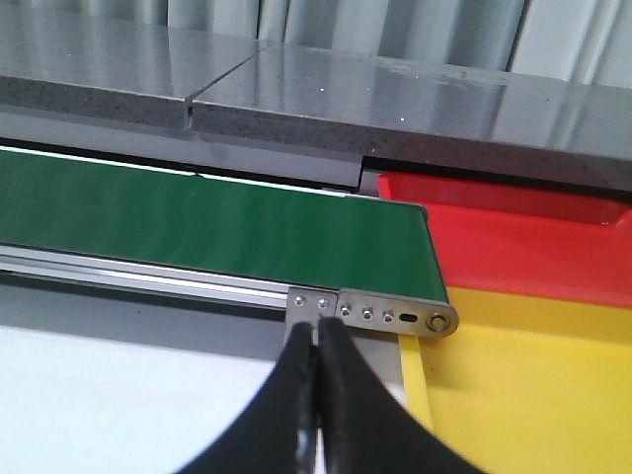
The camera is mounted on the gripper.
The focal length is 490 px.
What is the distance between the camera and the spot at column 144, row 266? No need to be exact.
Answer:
325 millimeters
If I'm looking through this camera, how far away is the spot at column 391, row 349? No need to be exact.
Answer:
379 millimeters
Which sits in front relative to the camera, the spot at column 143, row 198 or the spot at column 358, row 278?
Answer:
the spot at column 358, row 278
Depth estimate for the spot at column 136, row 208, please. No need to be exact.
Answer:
392 millimeters
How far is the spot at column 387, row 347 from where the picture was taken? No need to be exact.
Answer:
381 millimeters
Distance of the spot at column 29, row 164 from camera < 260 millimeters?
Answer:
no
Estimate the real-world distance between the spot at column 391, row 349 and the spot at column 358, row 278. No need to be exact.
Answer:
78 millimeters
